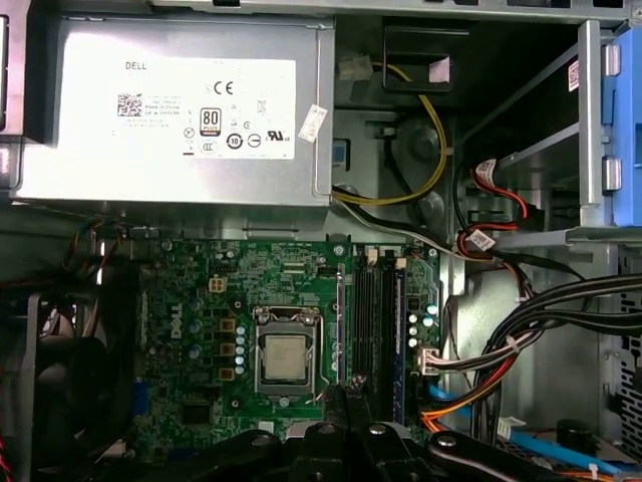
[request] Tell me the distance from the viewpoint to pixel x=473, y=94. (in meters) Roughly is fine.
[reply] 0.27 m
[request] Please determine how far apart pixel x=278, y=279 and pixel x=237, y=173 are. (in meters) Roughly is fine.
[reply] 0.15 m
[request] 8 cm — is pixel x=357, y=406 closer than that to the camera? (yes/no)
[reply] No
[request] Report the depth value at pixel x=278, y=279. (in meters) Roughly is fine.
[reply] 0.31 m
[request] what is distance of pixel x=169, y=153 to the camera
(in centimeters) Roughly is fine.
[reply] 16 cm
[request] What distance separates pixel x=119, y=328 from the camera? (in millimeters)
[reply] 238 mm
